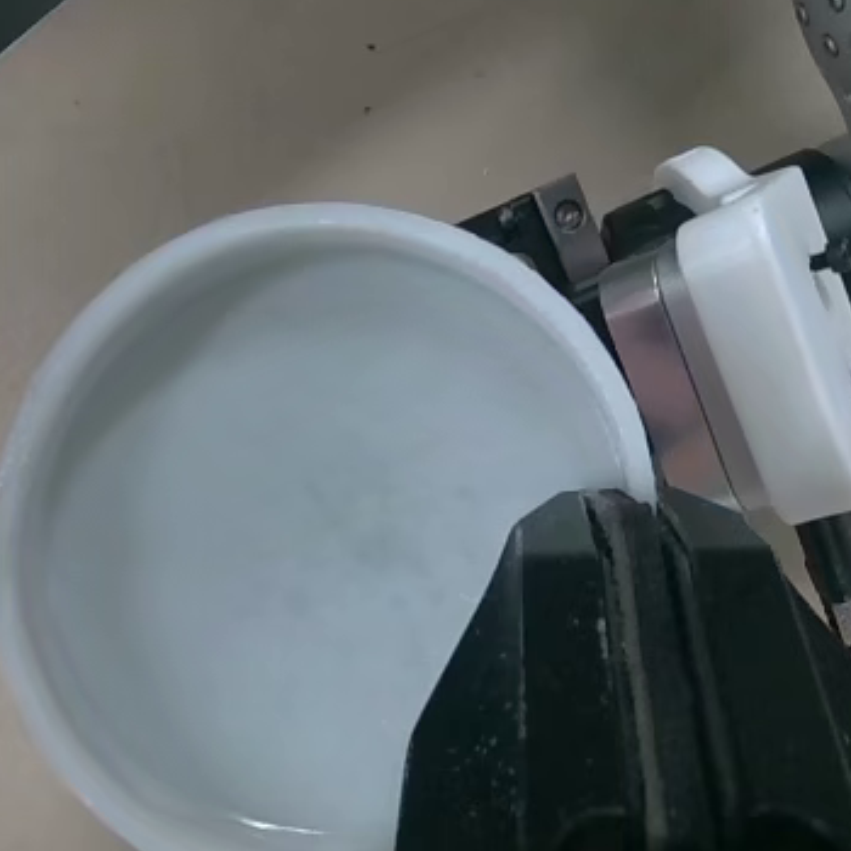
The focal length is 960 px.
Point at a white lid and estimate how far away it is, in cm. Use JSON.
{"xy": [280, 451], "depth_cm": 10.6}
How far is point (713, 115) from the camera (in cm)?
25.8
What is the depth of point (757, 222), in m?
0.145
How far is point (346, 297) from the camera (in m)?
0.101
